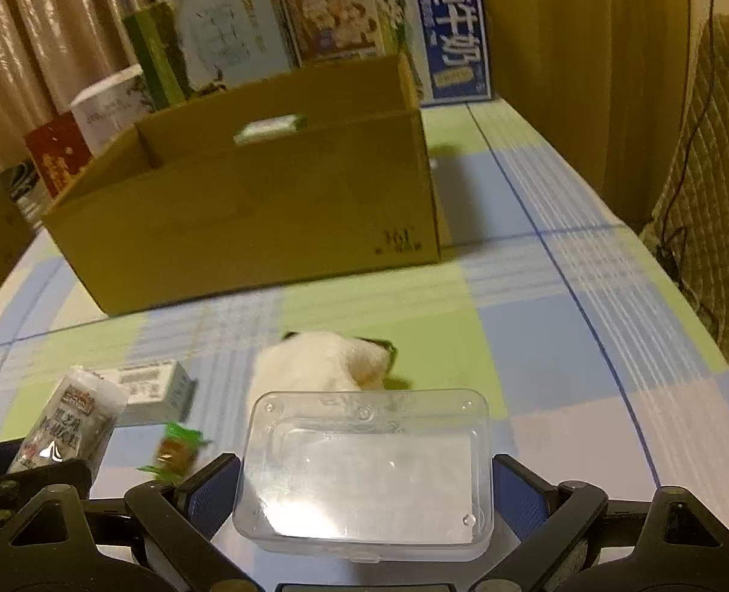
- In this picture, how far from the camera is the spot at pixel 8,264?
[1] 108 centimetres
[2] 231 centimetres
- 1
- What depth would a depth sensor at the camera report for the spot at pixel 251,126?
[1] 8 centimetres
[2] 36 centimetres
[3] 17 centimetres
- 2
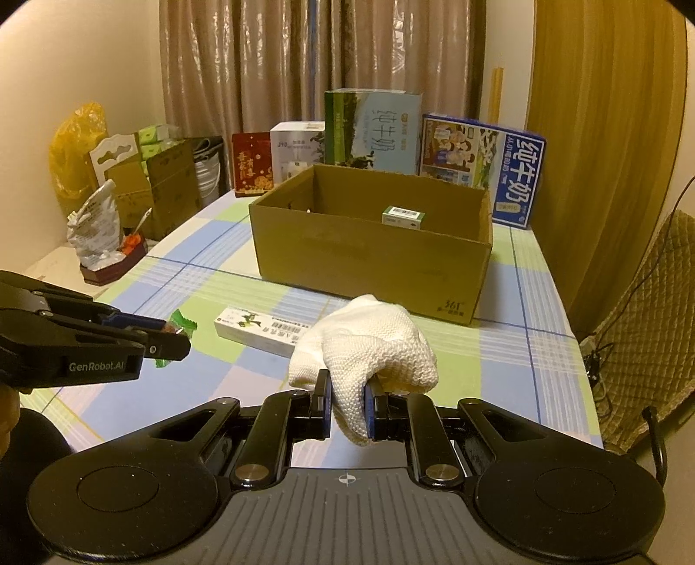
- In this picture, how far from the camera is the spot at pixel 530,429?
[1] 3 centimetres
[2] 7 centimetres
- 2
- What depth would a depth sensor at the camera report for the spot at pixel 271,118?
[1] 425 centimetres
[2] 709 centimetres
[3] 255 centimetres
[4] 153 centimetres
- 4
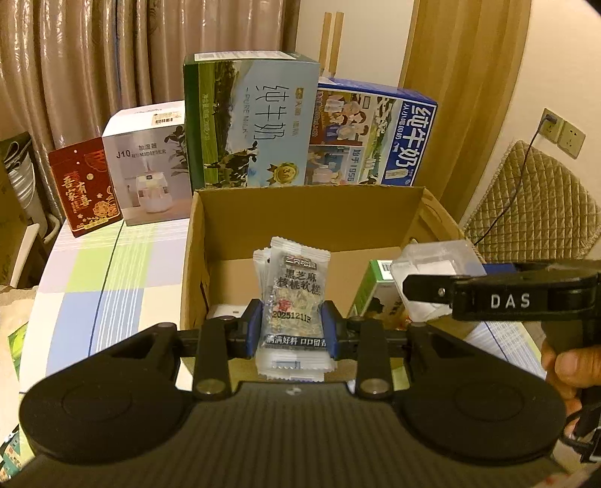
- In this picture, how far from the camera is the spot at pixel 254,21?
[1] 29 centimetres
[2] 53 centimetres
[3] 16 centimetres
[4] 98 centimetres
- 4
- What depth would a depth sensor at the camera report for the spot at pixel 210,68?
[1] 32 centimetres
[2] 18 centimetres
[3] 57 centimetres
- 1
